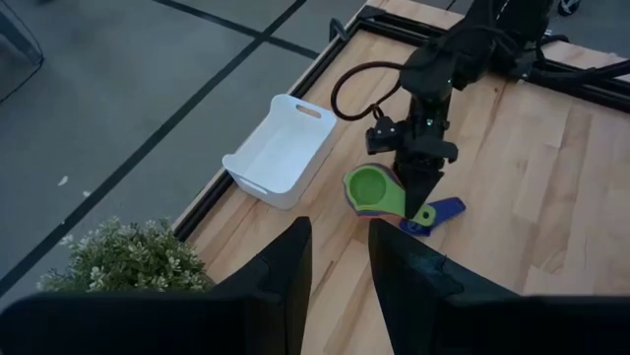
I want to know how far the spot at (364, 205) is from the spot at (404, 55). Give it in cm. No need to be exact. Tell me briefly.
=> 49 cm
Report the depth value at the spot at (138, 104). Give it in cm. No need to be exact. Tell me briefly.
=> About 195 cm.
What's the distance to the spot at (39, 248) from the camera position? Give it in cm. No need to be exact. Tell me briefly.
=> 148 cm.
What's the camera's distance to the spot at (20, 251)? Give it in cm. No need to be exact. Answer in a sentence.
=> The depth is 147 cm.
